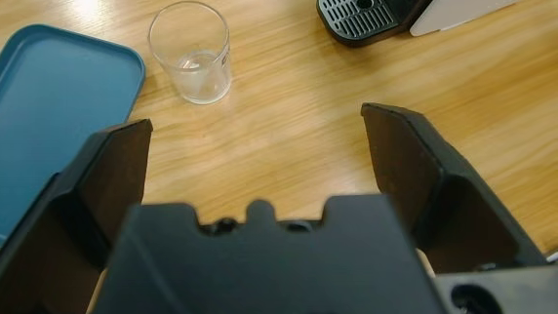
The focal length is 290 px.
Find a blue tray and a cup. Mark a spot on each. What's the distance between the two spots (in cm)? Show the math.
Blue tray: pixel (58, 86), depth ~ 33.2 cm
Cup: pixel (188, 34), depth ~ 32.5 cm
Gap across the image ~ 16.2 cm
Depth gap = 33.2 - 32.5 = 0.7 cm
Straight-line distance = sqrt(gap across the image**2 + depth gap**2) = sqrt(16.2**2 + 0.7**2) = 16.2 cm
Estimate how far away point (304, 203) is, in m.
0.303
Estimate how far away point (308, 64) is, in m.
0.345
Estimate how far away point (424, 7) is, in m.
0.304
